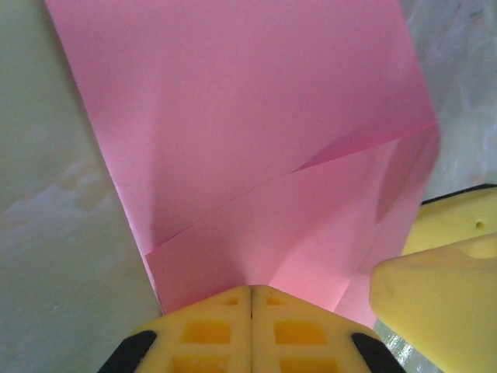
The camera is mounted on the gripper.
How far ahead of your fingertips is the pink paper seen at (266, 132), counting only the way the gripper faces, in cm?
1.8 cm.

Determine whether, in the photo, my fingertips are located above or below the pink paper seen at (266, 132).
Below.

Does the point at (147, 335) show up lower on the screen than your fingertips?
Yes.

